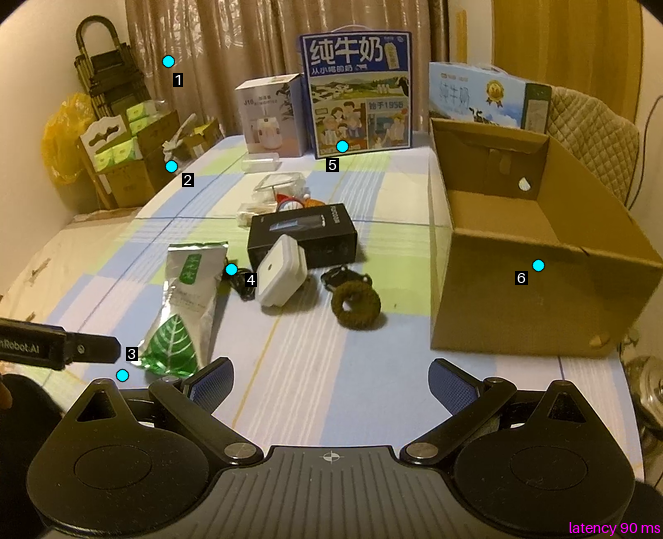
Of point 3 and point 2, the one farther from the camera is point 2.
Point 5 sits 608 mm from the camera.
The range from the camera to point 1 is 1329 mm.
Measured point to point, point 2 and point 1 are 939 mm apart.
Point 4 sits 360 mm from the camera.
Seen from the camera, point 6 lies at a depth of 183 mm.
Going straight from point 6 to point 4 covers 319 mm.
